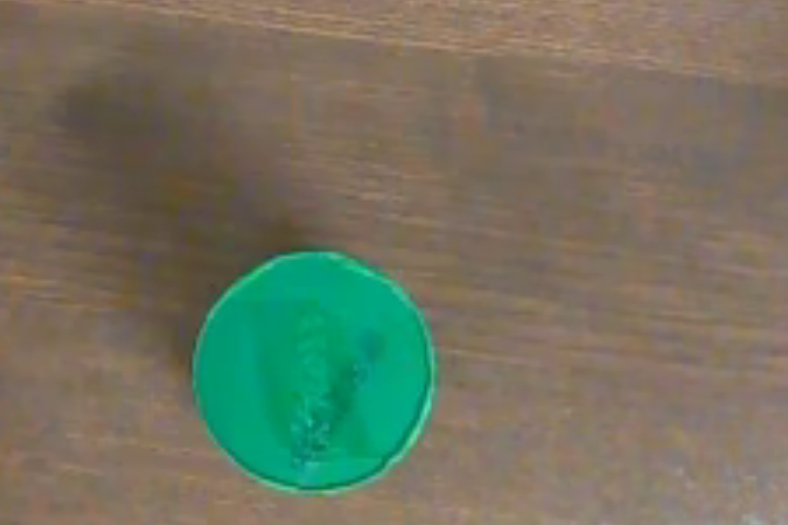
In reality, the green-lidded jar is 7 centimetres wide.
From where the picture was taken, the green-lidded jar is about 31 centimetres away.
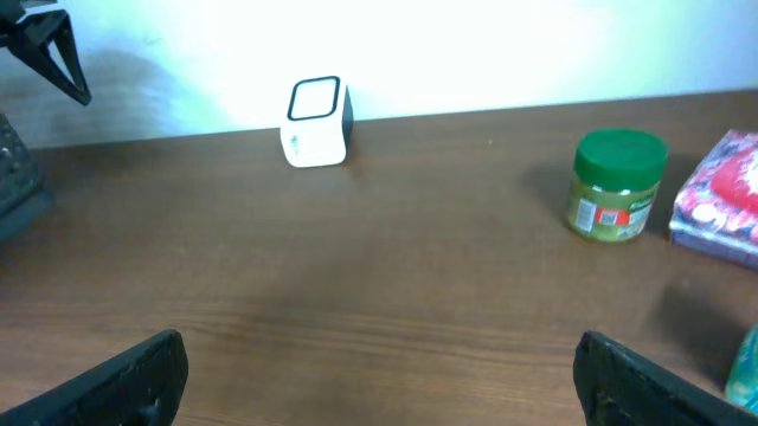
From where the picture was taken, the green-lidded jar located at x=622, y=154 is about 31 centimetres away.
